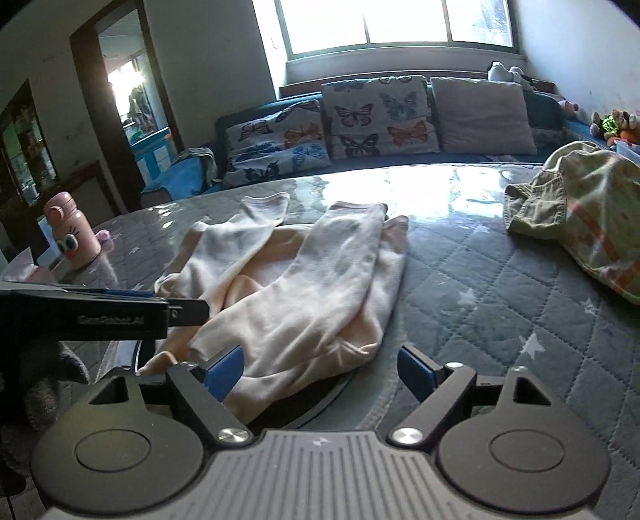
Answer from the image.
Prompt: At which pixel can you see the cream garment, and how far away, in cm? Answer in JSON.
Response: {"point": [304, 288], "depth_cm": 28.0}

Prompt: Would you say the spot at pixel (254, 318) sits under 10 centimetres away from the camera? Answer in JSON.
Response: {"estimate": false}

